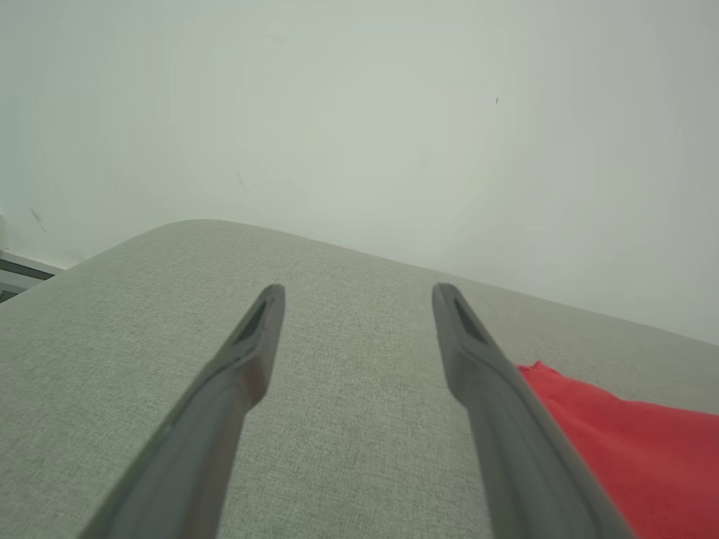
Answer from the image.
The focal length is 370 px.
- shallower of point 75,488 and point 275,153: Point 75,488.
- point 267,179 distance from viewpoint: 66.1 cm.
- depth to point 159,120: 64.5 cm.
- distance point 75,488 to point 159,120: 63.9 cm.
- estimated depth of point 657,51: 52.1 cm.
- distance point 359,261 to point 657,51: 53.3 cm.
